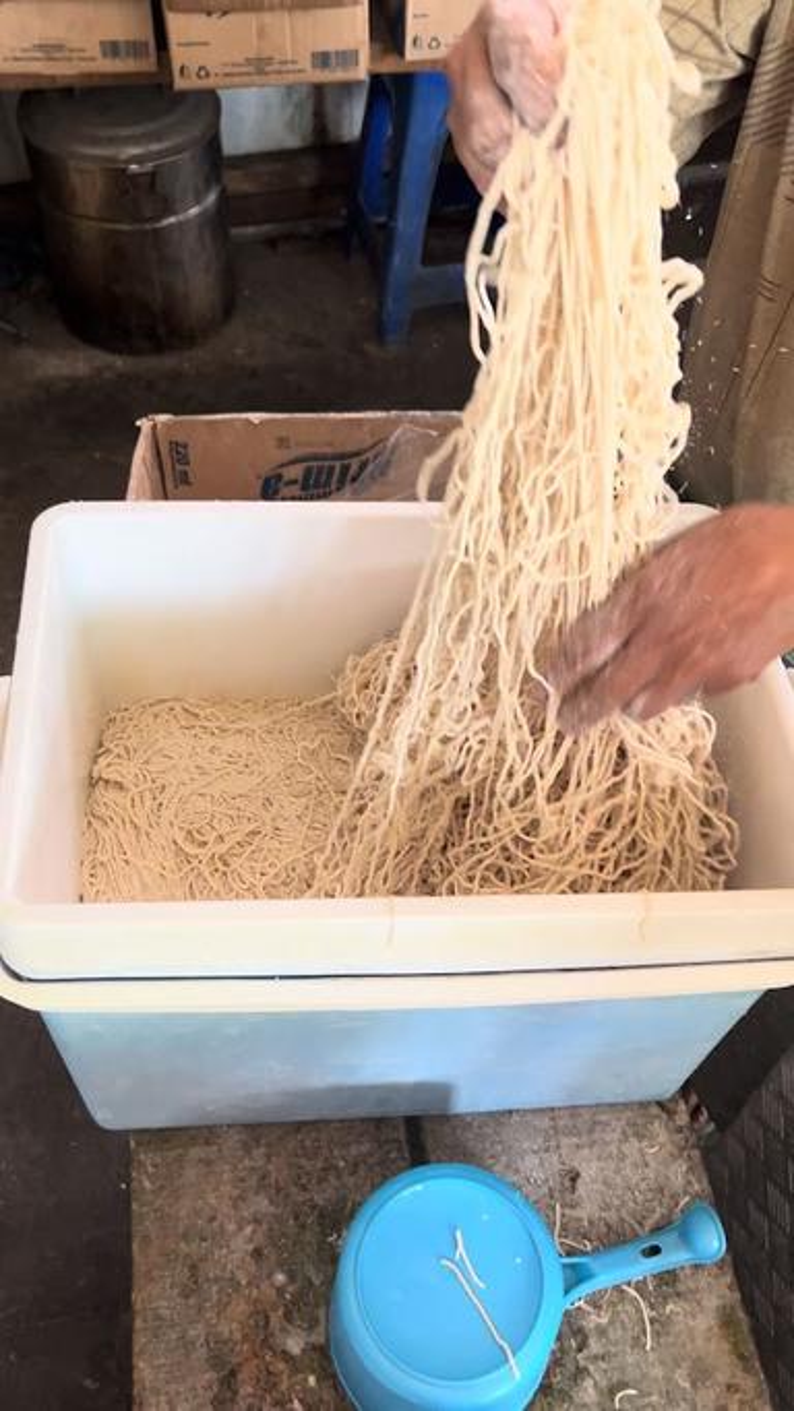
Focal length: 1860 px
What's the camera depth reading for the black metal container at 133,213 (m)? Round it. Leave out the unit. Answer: 2.8
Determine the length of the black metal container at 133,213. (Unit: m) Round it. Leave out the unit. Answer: 0.4
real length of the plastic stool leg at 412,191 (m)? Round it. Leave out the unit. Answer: 0.4
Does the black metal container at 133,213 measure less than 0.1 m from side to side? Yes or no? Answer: no
